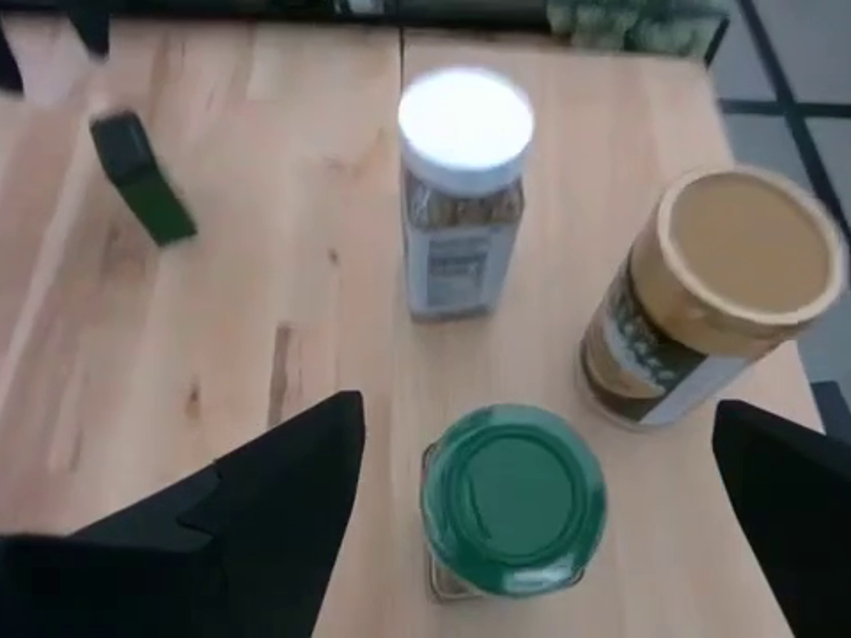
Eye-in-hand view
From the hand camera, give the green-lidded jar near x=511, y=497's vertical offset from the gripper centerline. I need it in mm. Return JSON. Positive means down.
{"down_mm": 30}
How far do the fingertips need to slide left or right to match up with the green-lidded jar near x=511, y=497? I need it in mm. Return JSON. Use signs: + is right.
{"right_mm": -5}
